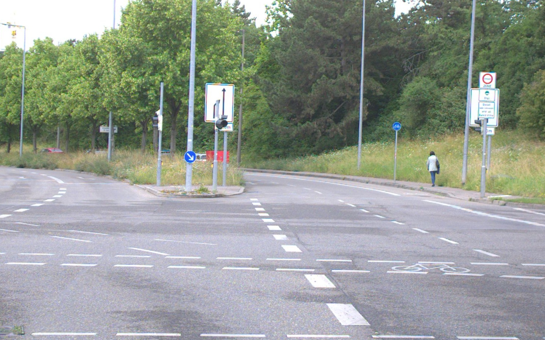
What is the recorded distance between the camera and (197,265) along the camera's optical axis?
1678 cm

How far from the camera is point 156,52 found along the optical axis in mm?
61734

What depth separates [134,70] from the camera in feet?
202

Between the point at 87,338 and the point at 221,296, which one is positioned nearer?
the point at 87,338

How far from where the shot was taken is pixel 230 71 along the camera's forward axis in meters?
62.1

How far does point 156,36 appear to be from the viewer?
207 feet

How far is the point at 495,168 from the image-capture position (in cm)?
5776

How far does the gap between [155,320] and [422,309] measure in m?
2.67

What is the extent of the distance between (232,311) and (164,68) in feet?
165

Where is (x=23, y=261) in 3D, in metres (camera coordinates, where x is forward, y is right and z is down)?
(16.85, -3.30, 1.21)

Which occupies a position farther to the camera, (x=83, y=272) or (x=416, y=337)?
(x=83, y=272)

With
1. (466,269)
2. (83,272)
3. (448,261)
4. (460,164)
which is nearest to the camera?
(83,272)

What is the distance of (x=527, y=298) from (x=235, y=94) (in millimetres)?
40579

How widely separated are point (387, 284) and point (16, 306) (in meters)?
4.63

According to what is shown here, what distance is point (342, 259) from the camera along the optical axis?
18.2 m

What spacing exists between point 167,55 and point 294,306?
5026 centimetres

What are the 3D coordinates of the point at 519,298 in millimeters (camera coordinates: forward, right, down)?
(13334, 2570, 1332)

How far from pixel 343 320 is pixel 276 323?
0.69 metres

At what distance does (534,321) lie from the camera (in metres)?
11.5

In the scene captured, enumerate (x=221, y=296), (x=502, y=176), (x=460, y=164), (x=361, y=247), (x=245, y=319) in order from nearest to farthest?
(x=245, y=319), (x=221, y=296), (x=361, y=247), (x=502, y=176), (x=460, y=164)

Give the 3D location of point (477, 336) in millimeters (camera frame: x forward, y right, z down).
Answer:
(10563, 1693, 1372)

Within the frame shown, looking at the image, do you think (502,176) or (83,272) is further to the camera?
(502,176)

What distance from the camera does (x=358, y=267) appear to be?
16714 millimetres
